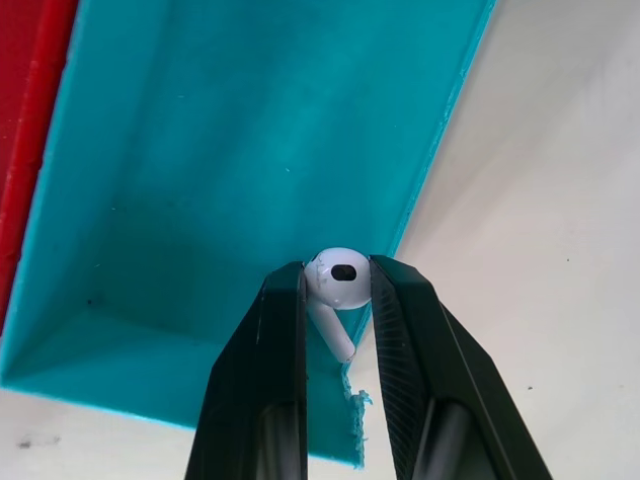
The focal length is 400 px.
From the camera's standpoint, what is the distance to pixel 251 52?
0.107m

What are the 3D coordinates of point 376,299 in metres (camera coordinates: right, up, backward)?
(0.013, -0.014, -0.093)

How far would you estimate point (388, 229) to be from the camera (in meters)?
0.121

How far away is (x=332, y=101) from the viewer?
11.2cm

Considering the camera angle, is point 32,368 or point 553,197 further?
point 553,197

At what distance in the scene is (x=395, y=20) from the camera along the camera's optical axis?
0.108 metres

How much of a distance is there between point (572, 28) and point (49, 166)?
0.458 ft

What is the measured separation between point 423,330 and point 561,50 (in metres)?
0.102

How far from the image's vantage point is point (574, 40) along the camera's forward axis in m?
0.117

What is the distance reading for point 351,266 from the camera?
101 mm

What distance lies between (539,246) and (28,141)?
5.56 inches

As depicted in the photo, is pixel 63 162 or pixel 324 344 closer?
pixel 63 162

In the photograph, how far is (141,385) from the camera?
9.0 centimetres

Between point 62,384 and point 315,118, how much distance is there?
88 mm

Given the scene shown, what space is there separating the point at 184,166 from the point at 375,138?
0.178 feet

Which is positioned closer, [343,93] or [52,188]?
[52,188]

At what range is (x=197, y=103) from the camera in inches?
4.27

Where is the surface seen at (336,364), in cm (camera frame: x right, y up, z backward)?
(0.5, -3.7, -11.9)

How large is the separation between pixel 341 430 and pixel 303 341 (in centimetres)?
3.9

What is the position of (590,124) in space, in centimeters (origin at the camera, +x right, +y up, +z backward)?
(8.5, 3.6, -12.5)

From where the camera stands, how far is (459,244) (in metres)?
0.128
